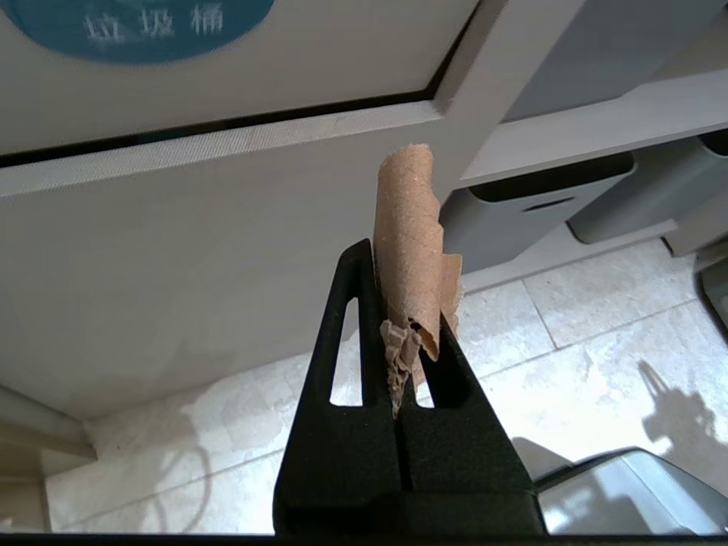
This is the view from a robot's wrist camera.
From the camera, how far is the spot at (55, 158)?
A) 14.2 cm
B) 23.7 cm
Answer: B)
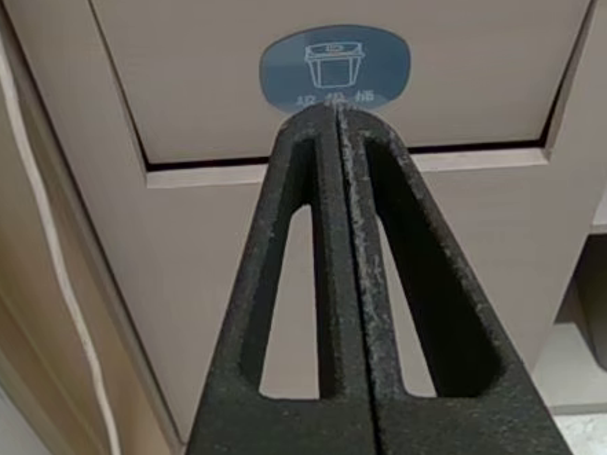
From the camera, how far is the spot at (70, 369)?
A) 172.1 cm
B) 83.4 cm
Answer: B)
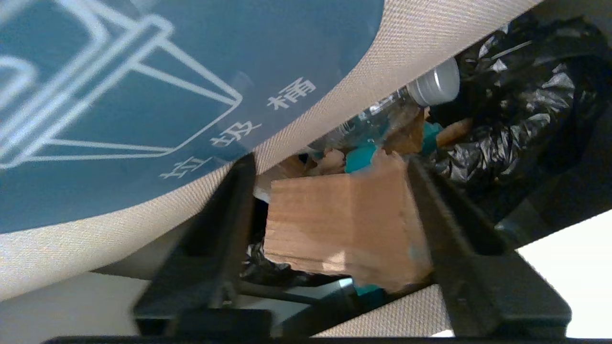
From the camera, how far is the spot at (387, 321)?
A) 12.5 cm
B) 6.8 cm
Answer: A)
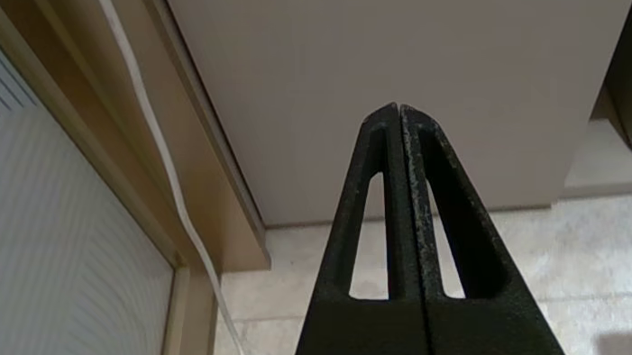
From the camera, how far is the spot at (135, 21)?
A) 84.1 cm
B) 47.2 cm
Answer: B)
